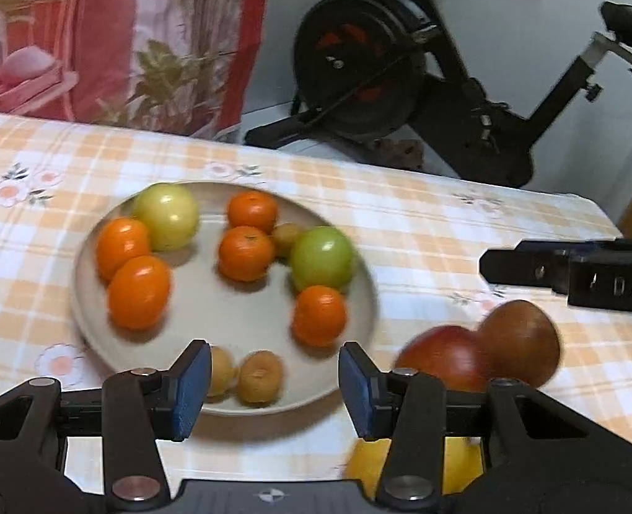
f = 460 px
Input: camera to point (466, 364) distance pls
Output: approx. 243 millimeters
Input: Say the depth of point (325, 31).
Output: approx. 1346 millimeters
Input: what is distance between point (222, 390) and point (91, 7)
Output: approx. 591 millimeters
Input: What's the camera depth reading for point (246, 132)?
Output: approx. 1480 millimeters
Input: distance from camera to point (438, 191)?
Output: approx. 504 millimeters
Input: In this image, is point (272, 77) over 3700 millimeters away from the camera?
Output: no
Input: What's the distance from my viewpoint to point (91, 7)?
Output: approx. 538 millimeters
